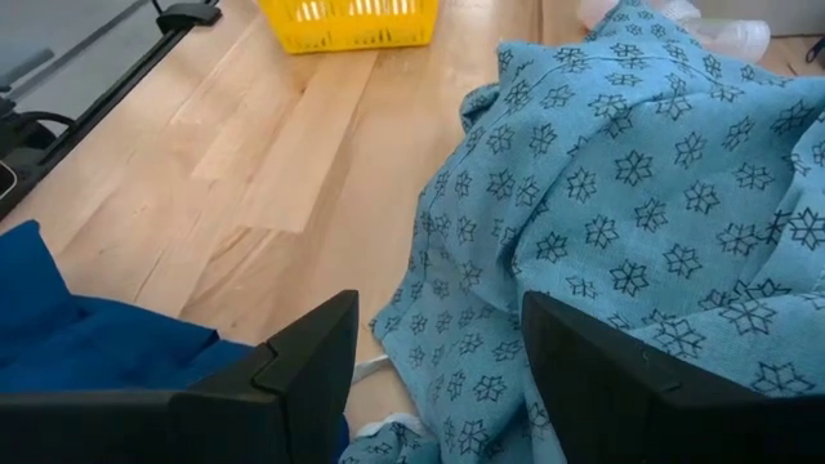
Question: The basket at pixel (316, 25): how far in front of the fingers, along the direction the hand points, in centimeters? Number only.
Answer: 27.7

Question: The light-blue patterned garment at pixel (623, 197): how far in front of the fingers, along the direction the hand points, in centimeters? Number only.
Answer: 1.1

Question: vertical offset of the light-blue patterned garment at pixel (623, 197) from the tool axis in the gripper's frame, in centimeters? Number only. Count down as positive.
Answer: -2.7

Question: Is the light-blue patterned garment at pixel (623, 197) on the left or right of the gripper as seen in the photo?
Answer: right

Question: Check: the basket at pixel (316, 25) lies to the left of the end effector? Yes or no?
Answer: Yes.

